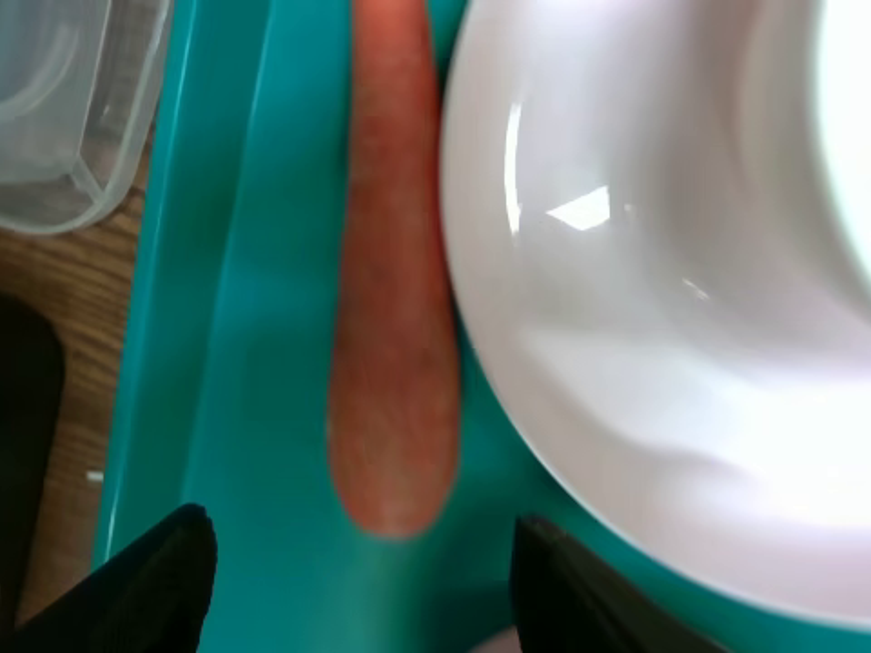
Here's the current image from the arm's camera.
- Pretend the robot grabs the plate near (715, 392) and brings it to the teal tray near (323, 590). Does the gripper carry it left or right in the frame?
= left
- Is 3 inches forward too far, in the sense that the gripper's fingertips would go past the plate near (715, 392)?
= Yes
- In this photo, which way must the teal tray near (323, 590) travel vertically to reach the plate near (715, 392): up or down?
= up
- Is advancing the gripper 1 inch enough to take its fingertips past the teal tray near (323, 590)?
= No
